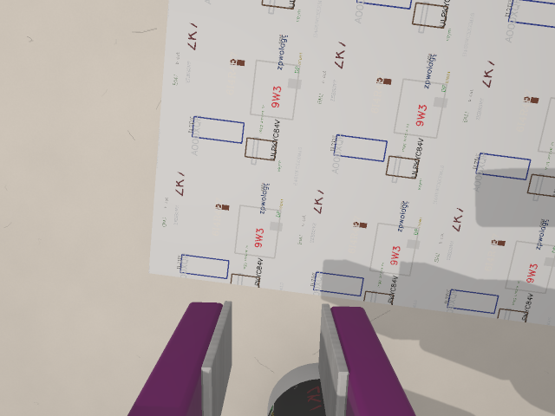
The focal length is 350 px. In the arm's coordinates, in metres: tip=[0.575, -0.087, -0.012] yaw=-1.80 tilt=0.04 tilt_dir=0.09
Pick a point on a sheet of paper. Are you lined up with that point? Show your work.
Sheet of paper: pixel (362, 151)
Where the gripper would land: (280, 255)
Error right in the picture ≈ 0.042 m
Error up in the picture ≈ 0.058 m
Picture right, in the arm's axes = (cos(yaw), sin(yaw)) = (cos(-1.80), sin(-1.80)) = (-0.227, -0.974)
Picture up, in the arm's axes = (-sin(yaw), cos(yaw)) = (0.974, -0.227)
Move = error right · picture right + error up · picture up = 0.042 · (-0.227, -0.974) + 0.058 · (0.974, -0.227) = (0.047, -0.054) m
Goal = tip + move = (0.575, -0.087) + (0.047, -0.054) = (0.622, -0.141) m
Length of the move = √(0.047² + (-0.054)²) = 0.072 m
Lined up (within 0.02 m)? 0.072 ≥ 0.02, so no
